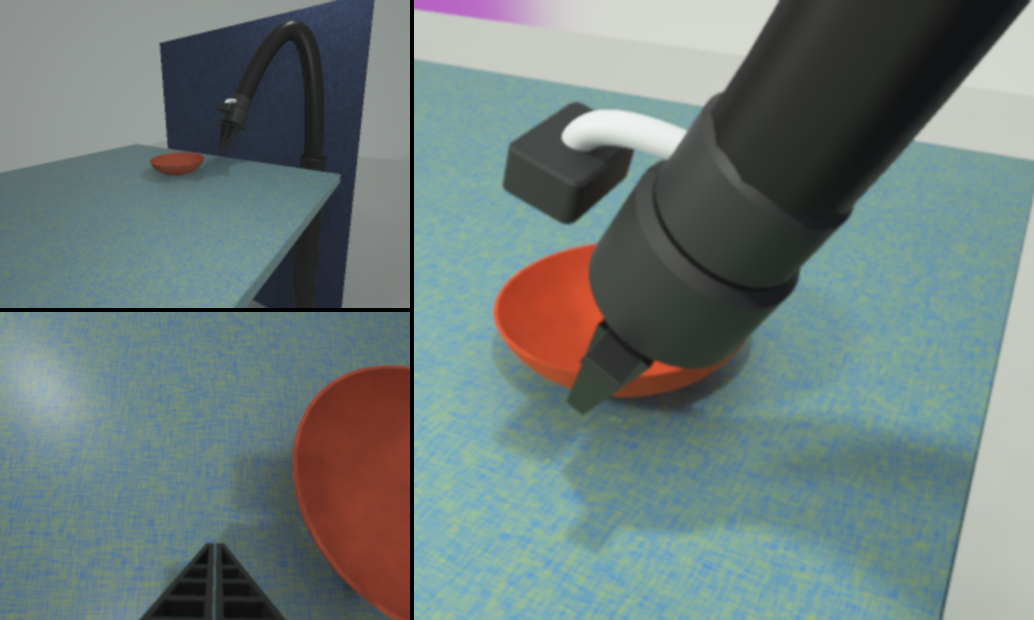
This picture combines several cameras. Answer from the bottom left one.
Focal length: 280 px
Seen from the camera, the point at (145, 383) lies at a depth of 0.254 m.
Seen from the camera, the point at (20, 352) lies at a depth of 0.259 m.
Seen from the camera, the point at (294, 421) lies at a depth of 0.249 m.
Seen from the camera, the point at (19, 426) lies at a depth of 0.231 m.
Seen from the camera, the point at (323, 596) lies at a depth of 0.193 m.
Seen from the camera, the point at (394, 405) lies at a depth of 0.233 m.
